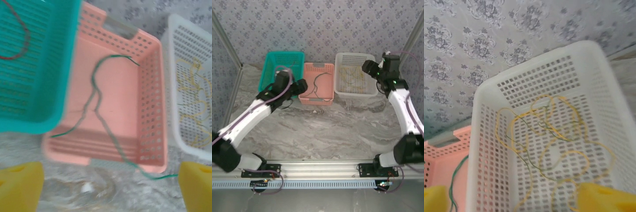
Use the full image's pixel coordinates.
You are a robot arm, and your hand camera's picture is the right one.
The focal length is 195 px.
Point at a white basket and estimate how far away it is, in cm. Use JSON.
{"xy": [486, 164], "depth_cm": 36.7}
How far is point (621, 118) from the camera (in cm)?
26.3
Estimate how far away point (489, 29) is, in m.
0.370
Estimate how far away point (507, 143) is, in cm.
43.7
